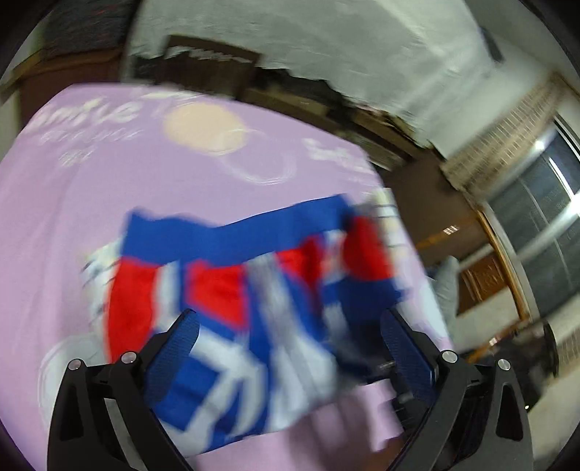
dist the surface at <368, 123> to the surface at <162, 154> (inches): 45.1
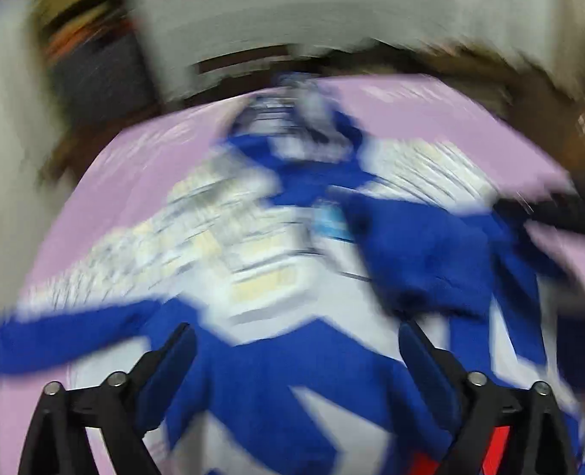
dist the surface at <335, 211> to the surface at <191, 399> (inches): 7.0
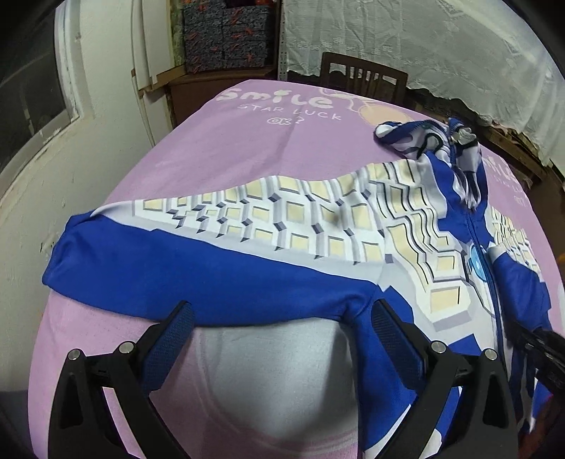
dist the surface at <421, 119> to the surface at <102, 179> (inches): 47.1
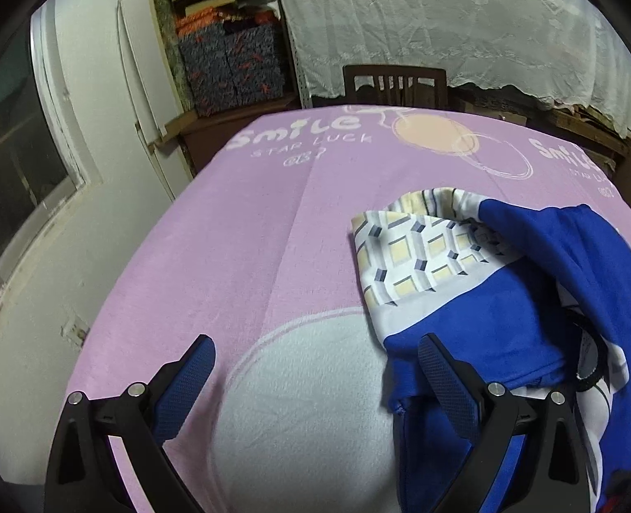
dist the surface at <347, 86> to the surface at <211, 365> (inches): 30.1
